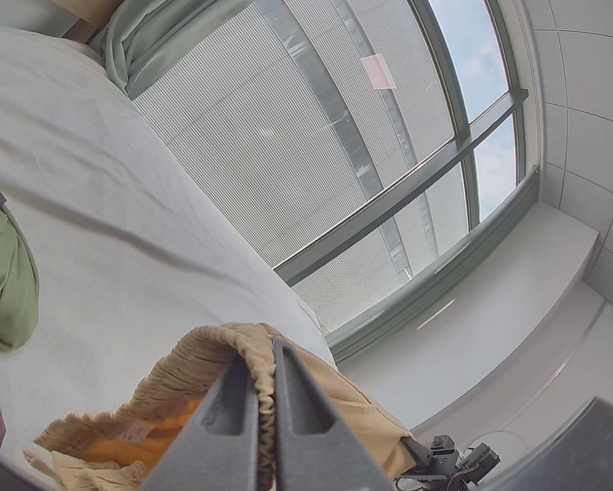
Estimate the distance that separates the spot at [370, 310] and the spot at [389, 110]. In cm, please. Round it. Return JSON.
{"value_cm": 144}
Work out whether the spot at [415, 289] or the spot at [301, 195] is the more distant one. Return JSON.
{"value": "spot at [415, 289]"}
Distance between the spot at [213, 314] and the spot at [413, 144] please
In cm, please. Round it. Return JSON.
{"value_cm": 154}
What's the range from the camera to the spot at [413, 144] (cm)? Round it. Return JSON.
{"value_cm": 145}
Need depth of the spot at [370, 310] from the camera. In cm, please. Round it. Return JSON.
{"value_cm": 191}
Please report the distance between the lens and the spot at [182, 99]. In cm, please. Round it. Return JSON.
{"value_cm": 86}
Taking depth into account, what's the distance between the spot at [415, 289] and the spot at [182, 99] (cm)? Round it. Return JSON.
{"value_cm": 199}
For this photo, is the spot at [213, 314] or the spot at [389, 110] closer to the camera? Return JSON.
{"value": "spot at [213, 314]"}
